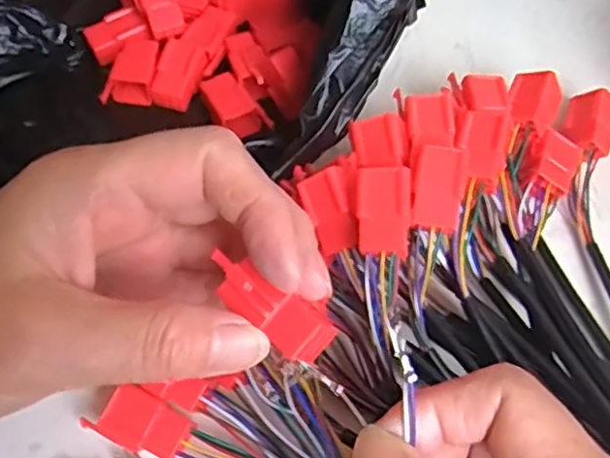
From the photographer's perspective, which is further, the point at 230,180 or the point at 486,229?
the point at 486,229

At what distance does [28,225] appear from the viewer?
17.1cm

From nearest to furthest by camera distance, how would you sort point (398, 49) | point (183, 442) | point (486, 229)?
point (183, 442)
point (486, 229)
point (398, 49)

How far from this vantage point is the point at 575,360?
0.856ft

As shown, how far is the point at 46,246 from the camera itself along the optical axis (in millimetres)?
172

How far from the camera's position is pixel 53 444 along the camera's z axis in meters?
0.252

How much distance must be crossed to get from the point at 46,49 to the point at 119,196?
0.678ft

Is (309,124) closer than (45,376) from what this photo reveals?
No

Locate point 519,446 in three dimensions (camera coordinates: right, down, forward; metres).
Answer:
(0.054, 0.055, 0.171)

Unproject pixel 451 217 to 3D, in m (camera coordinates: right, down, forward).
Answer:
(0.053, -0.004, 0.248)

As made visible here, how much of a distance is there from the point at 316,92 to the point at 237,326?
0.390 feet

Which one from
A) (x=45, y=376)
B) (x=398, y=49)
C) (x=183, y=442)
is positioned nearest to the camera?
(x=45, y=376)

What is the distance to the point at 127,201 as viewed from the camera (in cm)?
17.6

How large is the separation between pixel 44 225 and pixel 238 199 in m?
0.050

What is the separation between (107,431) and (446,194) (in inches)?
5.87

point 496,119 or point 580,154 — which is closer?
point 496,119

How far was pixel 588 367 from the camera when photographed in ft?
0.852

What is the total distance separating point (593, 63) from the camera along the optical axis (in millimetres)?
358

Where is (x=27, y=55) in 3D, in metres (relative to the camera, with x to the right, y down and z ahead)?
(-0.140, -0.088, 0.339)

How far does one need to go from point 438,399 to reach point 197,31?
233 millimetres

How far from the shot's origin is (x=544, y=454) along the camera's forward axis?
0.167 metres

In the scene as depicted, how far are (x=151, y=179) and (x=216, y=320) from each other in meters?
0.041

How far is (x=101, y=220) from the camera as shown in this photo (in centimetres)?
17.7
